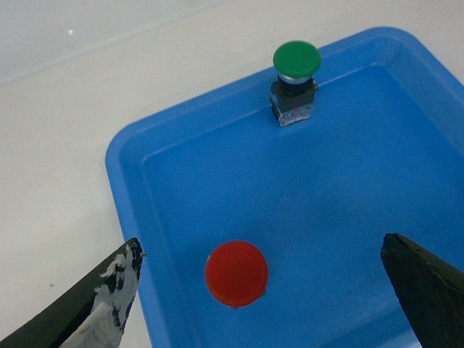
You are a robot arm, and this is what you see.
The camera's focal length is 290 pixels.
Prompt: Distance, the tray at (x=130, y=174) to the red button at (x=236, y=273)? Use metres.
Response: ~0.150 m.

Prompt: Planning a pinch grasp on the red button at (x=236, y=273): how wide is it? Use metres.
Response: ~0.038 m.

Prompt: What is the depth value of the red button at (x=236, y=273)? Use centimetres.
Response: ~17.4 cm.

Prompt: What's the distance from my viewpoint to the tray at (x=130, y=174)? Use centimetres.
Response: ~26.9 cm.

